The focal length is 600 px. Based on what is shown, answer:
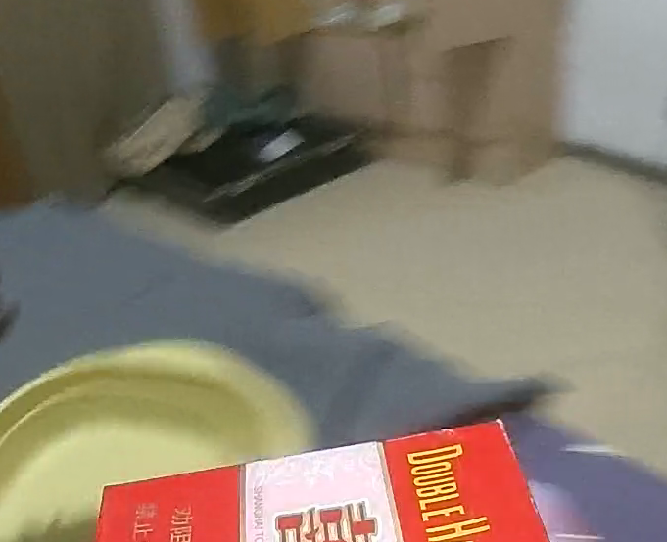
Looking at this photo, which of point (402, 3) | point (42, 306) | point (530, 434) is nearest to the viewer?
point (530, 434)

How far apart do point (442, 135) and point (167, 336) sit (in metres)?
1.430

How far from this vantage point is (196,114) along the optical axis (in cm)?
187.8

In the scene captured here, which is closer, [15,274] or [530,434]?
[530,434]

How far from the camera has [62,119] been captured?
185.9 centimetres

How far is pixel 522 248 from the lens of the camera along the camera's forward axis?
1408 millimetres

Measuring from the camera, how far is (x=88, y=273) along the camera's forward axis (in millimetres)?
589

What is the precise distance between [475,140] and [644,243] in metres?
0.559

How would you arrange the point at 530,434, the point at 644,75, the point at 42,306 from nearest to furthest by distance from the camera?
1. the point at 530,434
2. the point at 42,306
3. the point at 644,75

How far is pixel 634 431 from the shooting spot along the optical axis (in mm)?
892

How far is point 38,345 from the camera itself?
50.6 cm

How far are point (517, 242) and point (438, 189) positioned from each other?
0.369 meters

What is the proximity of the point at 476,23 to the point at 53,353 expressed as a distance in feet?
4.487

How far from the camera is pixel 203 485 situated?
11.2 centimetres

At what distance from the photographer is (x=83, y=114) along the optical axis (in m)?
1.915

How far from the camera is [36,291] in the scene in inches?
22.85

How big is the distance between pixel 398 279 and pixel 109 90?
50.34 inches

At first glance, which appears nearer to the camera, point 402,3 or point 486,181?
point 402,3

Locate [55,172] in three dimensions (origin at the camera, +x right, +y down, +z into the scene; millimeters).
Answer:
(-920, -376, 1903)

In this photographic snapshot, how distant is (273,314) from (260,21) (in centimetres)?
157.6

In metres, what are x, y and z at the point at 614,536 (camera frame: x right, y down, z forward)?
(0.156, 0.135, 0.283)

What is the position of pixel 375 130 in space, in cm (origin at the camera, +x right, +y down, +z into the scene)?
(13.3, -45.3, 191.0)
